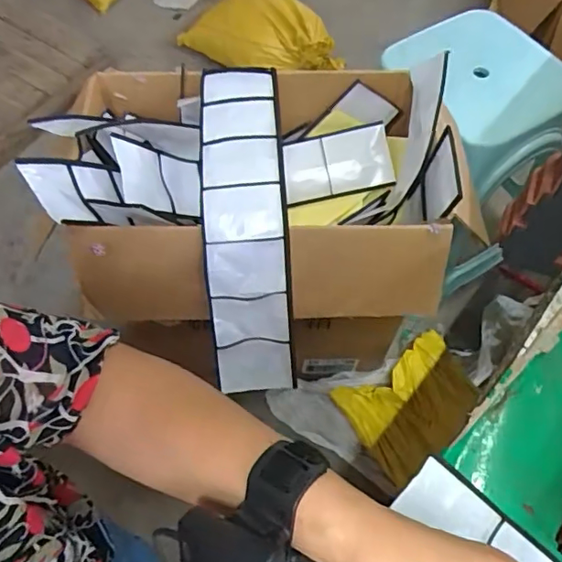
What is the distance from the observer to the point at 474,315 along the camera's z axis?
1161 millimetres

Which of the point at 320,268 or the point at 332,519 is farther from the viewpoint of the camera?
the point at 320,268

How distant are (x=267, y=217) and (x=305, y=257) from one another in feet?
0.211

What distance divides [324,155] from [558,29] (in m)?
1.013

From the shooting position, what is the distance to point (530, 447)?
417 mm

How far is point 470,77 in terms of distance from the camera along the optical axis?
925mm

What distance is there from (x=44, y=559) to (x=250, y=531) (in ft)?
0.503

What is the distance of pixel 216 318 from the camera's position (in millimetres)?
643

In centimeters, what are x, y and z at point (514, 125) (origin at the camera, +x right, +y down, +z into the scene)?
(37.7, -25.0, 87.9)

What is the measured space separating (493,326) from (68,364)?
879mm

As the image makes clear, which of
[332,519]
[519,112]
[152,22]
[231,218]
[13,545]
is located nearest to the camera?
[332,519]

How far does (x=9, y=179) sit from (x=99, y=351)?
1133mm

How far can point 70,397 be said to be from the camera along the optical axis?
353 millimetres

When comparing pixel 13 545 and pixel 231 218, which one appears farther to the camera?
pixel 231 218

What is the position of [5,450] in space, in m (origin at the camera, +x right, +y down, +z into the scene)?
(-0.159, 0.098, 0.314)

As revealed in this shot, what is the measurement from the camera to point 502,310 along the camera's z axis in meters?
1.050

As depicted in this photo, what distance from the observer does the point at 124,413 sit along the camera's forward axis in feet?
1.171

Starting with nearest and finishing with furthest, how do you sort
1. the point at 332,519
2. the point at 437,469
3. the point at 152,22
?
the point at 332,519 → the point at 437,469 → the point at 152,22

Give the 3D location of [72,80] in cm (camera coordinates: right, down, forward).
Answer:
(-55.7, -53.8, 146.1)

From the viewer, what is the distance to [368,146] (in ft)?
2.699

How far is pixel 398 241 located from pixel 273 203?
0.151m

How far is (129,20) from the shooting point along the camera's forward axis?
1778 mm

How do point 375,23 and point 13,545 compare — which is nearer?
point 13,545
